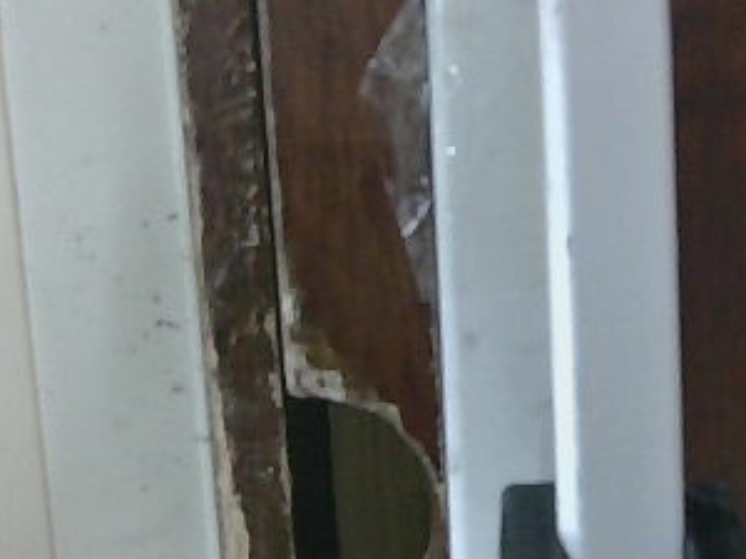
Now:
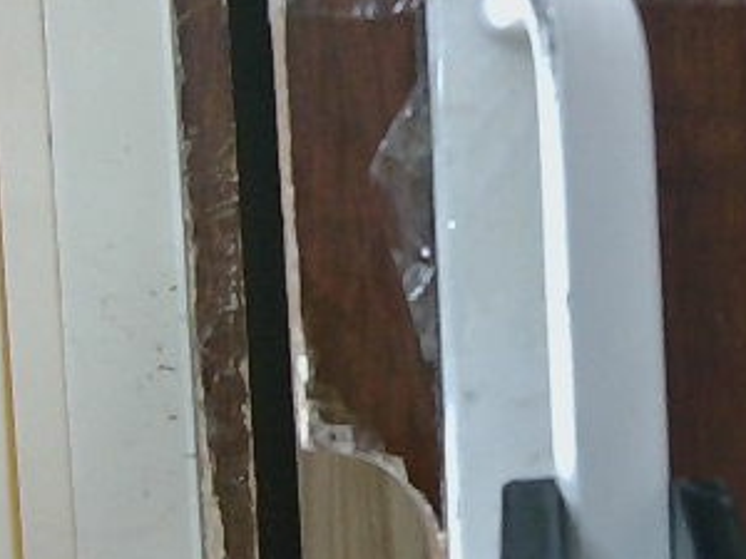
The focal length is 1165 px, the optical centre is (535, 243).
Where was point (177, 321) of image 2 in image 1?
[179, 262]
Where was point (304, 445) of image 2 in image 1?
moved
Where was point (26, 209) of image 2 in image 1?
out of view
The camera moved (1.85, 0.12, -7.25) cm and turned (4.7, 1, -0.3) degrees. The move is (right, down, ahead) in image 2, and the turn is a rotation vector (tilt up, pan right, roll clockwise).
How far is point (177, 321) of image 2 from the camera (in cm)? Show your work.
Same point in image 1: (179, 262)
Lens distortion: small
Corrected for the turn = (179, 262) rotated by (-4.7, -1, 0.3) degrees = (155, 356)
Disparity in y = 356 - 321 = 35 px
Pixels from centre = 356 - 243 = 113 px
Depth = (focal length * move down - pixels from centre * move ahead) / disparity = (1165 * 0.12 - 113 * (-7.25)) / 35 = (139.8 - (-819.25)) / 35 = 959.05 / 35 = 27.4 cm
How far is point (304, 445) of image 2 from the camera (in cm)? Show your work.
Same point in image 1: it moved, so can't triangulate
Estimated depth ~ 18.7 cm
